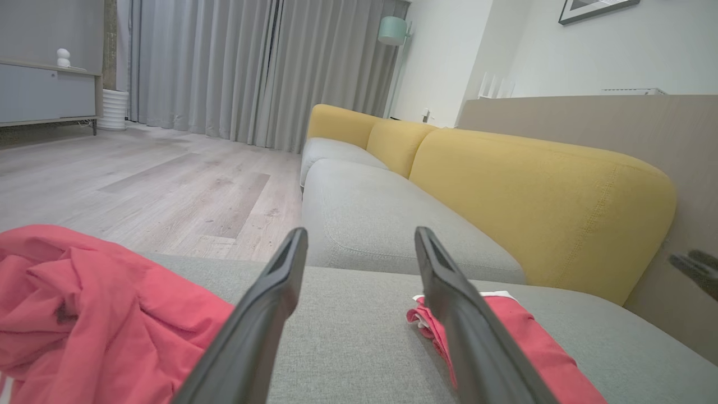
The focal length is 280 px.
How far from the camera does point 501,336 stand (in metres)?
0.066

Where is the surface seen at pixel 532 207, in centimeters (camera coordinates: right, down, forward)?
(49.9, -2.3, 78.7)

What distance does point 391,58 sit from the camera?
329.9cm

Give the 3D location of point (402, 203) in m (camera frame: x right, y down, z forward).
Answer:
(0.139, -0.037, 0.891)

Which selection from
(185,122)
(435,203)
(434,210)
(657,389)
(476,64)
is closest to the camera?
(657,389)

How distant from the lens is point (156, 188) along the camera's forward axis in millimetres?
1443

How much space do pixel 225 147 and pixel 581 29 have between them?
2.899 m

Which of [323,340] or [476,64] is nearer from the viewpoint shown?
[323,340]

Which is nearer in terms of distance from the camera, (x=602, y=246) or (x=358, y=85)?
(x=602, y=246)

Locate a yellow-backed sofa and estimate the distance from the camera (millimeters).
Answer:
(504, 185), 909 millimeters

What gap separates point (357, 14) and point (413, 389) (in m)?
3.738

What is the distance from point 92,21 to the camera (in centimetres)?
215.2

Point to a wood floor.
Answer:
(140,180)

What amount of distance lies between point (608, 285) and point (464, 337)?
910 mm

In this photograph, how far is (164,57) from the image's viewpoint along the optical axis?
2.842 m

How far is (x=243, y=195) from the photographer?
1.658 metres

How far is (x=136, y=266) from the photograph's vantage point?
0.245m

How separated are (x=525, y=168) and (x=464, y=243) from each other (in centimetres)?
35.0

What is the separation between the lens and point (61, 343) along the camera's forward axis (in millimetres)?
166
